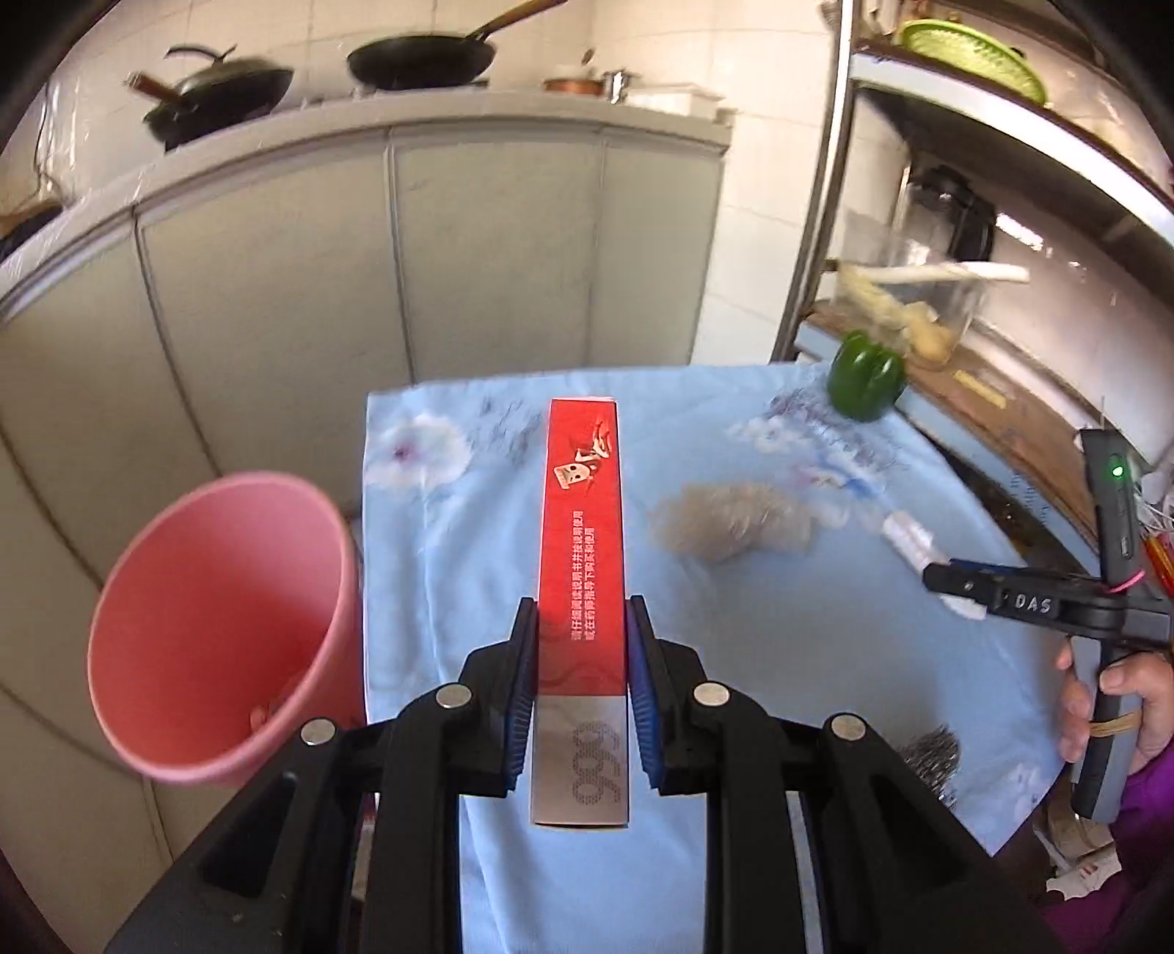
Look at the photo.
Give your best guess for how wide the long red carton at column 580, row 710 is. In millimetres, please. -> about 22 millimetres
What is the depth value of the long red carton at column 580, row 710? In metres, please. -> about 0.097 metres
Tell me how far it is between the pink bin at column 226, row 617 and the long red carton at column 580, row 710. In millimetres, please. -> about 368 millimetres
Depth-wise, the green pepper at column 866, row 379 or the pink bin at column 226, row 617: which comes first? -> the pink bin
